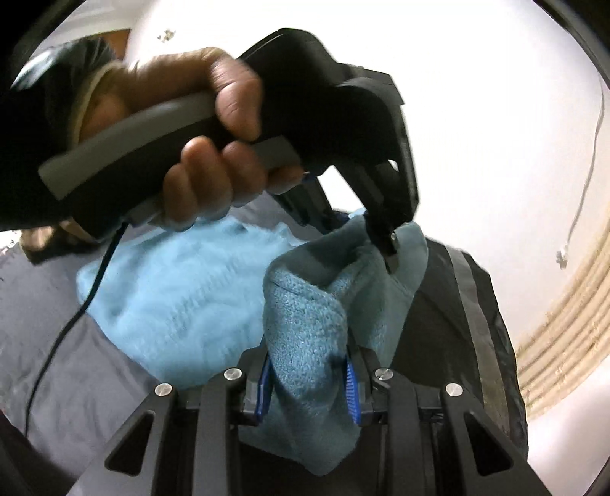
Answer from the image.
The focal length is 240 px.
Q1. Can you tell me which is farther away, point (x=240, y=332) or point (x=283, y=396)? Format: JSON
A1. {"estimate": "point (x=240, y=332)"}

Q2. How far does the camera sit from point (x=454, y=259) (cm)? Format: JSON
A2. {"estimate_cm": 41.5}

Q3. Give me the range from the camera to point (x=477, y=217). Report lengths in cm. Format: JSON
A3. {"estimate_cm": 64.9}

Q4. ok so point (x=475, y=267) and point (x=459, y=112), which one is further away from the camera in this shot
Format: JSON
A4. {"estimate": "point (x=459, y=112)"}

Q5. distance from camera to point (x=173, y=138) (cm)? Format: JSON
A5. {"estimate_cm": 5.3}

